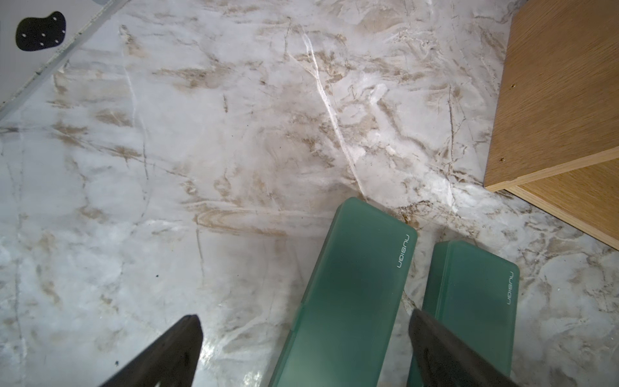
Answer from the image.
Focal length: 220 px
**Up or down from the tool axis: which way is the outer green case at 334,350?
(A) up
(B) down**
B

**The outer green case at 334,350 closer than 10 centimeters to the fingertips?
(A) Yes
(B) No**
A

